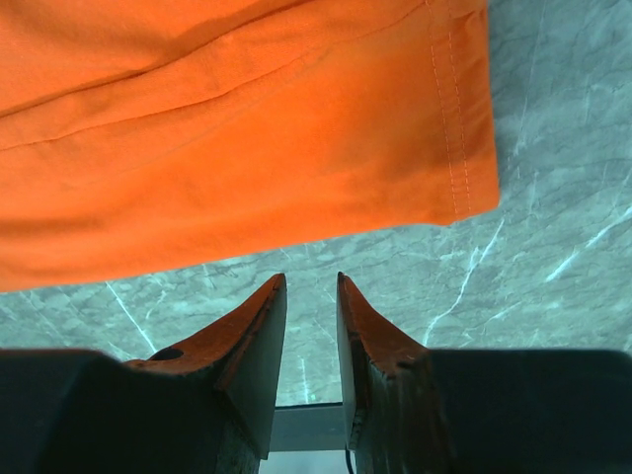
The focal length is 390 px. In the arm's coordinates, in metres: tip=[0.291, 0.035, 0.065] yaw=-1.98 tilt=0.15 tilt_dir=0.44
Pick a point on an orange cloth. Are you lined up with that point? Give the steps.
Orange cloth: at (179, 133)
Going straight down, the gripper lands at: (324, 203)
Gap right in the picture ≈ -0.057 m
Gap up in the picture ≈ 0.038 m
Picture right, in the arm's axes = (cos(yaw), sin(yaw)) = (cos(-1.98), sin(-1.98)) = (-0.398, -0.917)
Picture up, in the arm's axes = (-sin(yaw), cos(yaw)) = (0.917, -0.398)
Move = gap right * picture right + gap up * picture up = -0.057 * (-0.398, -0.917) + 0.038 * (0.917, -0.398) = (0.058, 0.037) m
Goal = tip + move = (0.291, 0.035) + (0.058, 0.037) = (0.349, 0.072) m
Distance to move = sqrt(0.058^2 + 0.037^2) = 0.069 m
Lined up (within 0.02 m)? 0.069 >= 0.02, so no
